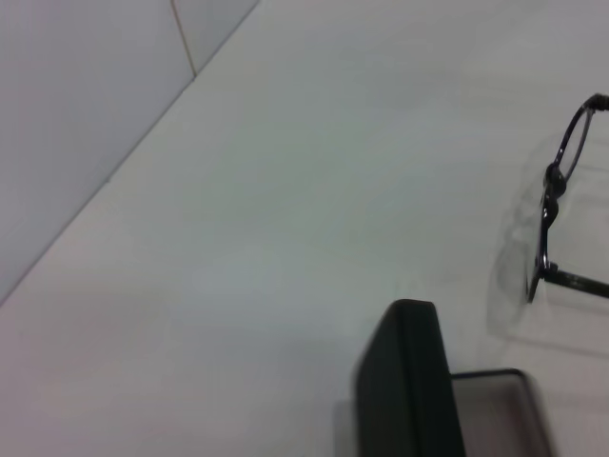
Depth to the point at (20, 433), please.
about 30 cm

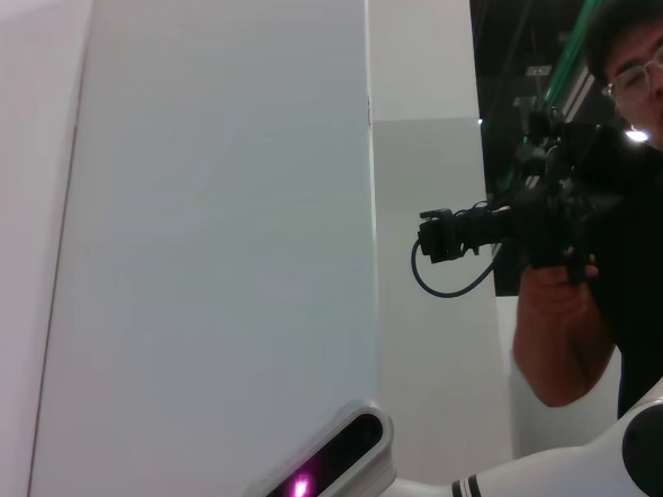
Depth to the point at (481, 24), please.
about 544 cm

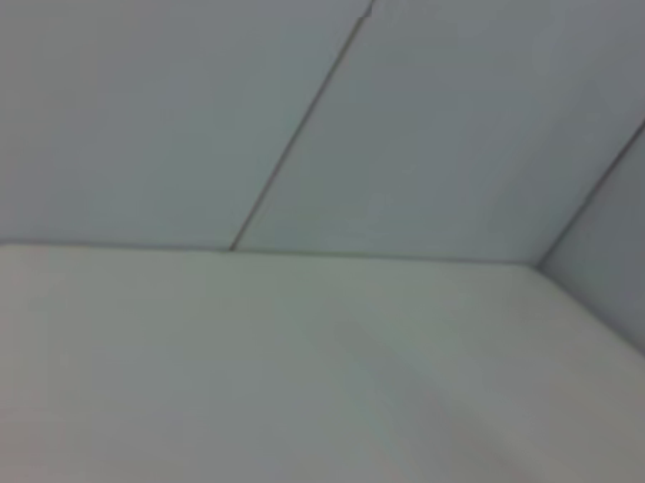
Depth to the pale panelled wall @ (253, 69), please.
about 39 cm

